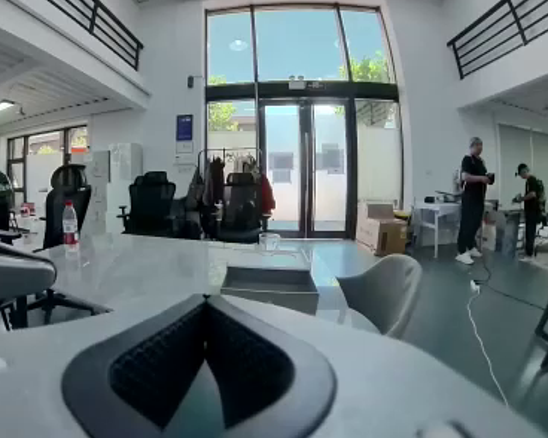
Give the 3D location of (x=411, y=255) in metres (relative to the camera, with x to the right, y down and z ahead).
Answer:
(1.960, 0.540, 3.160)

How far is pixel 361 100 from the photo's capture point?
373.8 centimetres

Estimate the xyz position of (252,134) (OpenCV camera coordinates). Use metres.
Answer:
(-0.329, -1.430, 3.672)

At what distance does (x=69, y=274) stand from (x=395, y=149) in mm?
4629

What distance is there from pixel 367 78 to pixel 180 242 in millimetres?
4307

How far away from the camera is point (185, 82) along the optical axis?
10.456 ft

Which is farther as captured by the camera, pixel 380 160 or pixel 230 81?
pixel 380 160

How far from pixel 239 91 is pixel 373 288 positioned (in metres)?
3.704

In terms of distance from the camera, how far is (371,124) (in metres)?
3.813

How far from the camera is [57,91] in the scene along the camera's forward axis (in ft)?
7.277

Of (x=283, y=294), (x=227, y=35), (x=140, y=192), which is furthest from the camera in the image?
(x=227, y=35)

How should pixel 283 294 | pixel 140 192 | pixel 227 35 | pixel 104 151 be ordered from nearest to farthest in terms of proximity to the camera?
pixel 283 294 → pixel 140 192 → pixel 104 151 → pixel 227 35

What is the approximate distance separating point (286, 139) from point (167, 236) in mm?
2588

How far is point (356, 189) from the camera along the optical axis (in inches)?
154.21

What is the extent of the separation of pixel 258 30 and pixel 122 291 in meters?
4.673

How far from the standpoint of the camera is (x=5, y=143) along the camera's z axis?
2.937 m

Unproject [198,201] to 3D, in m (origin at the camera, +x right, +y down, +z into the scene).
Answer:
(-1.146, -0.252, 3.320)

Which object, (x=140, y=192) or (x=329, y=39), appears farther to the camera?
(x=329, y=39)

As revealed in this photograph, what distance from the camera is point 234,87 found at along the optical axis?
3.468m

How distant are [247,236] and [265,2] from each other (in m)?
4.405

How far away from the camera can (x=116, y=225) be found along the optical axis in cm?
312.4

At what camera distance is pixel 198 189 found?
332.4 cm

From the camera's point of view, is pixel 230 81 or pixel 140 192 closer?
pixel 140 192
